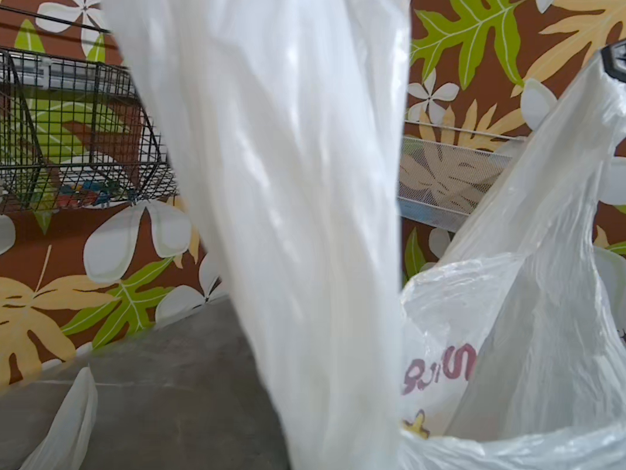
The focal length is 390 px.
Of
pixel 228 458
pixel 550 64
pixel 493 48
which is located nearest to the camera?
pixel 228 458

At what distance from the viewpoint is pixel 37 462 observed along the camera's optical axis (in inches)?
16.98

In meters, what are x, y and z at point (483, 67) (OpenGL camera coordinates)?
(0.297, 0.272, -0.649)

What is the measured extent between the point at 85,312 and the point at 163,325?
0.147 m

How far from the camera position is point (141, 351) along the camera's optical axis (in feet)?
2.130

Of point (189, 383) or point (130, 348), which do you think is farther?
point (130, 348)

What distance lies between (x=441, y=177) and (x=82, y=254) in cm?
60.6

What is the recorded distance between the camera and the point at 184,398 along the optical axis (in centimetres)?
58.4

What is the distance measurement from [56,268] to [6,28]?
0.954ft

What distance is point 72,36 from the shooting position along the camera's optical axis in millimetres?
467

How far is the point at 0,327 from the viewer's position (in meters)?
0.537

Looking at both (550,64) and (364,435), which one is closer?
(364,435)

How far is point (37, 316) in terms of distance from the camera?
22.41 inches

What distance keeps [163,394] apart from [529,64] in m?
0.729

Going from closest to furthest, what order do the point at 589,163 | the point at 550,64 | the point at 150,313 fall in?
the point at 589,163 < the point at 550,64 < the point at 150,313

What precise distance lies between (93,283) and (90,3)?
0.368 m

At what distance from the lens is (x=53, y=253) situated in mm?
555

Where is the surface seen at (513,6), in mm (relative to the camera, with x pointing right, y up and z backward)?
(330, 351, -604)

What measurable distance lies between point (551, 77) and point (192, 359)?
70.8 cm

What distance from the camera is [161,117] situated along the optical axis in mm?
56

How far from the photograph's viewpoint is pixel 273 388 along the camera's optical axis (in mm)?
71

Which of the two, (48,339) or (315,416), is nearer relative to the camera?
(315,416)

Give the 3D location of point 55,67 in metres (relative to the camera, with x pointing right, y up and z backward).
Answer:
(-0.288, 0.178, -0.438)
